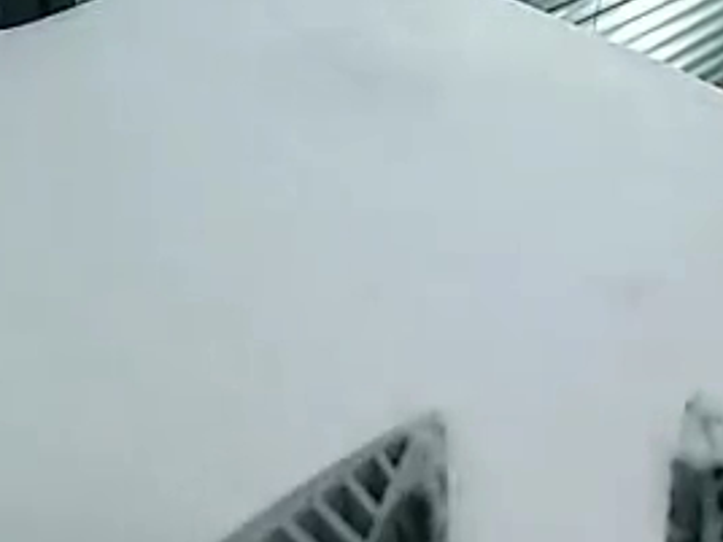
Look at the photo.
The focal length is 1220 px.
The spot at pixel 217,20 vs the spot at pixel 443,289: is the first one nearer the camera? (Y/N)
N
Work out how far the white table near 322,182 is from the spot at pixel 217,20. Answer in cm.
10.6 cm
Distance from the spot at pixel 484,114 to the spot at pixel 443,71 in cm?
3.0 cm
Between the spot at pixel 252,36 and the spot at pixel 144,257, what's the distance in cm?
13.1 cm
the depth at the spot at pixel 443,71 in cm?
45.3 cm
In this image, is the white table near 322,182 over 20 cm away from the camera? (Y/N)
Y
